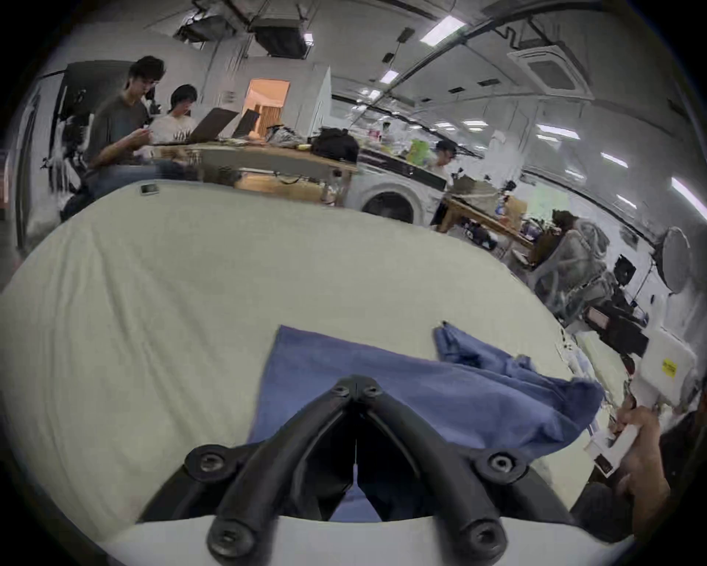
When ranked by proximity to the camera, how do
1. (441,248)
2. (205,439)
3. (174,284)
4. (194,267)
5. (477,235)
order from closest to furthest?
(205,439), (174,284), (194,267), (441,248), (477,235)

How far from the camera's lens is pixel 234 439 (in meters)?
0.141

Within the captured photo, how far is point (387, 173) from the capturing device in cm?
106.6

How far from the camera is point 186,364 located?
176 millimetres

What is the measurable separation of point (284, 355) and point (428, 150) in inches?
50.12

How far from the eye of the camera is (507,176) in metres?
4.721

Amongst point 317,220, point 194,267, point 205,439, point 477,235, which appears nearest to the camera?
point 205,439

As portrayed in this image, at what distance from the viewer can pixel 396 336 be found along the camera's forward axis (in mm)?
323

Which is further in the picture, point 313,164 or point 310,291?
point 313,164

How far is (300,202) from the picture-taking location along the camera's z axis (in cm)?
76.5

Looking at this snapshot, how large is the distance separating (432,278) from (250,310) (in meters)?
0.448

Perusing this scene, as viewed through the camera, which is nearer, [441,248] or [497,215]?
[441,248]

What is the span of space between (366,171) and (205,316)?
3.555 feet

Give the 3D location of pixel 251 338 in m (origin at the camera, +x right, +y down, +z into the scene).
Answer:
(-0.129, 0.070, 0.240)

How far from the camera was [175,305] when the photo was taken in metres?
0.227

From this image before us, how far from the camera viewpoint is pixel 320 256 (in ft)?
1.486

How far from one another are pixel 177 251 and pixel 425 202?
1267 millimetres

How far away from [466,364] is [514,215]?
1.593m

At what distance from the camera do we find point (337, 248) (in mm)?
514

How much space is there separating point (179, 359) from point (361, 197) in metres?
1.163

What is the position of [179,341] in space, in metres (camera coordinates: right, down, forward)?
(-0.213, 0.070, 0.193)

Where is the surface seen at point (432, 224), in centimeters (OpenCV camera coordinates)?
(53.6, -40.3, 132.9)
